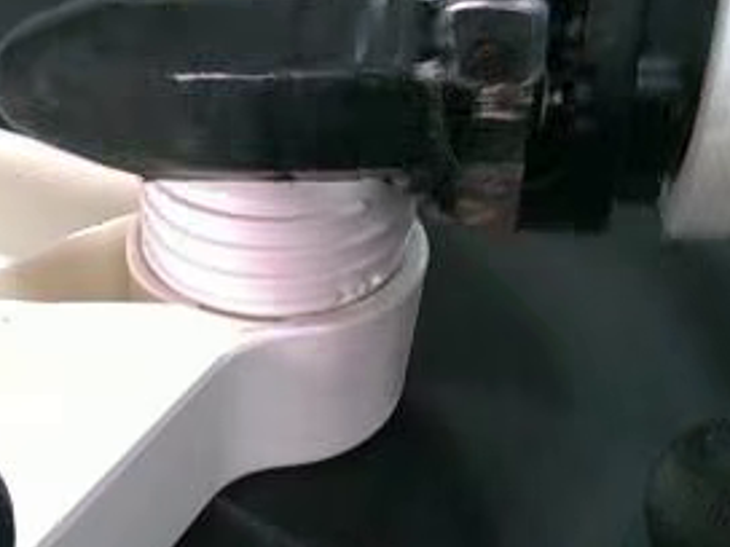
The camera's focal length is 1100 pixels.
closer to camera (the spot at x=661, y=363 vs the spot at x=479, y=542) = the spot at x=479, y=542
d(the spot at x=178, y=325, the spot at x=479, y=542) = 64 millimeters
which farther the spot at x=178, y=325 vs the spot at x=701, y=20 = the spot at x=178, y=325
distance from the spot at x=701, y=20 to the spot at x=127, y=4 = 70 millimeters
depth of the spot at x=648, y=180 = 148 millimeters
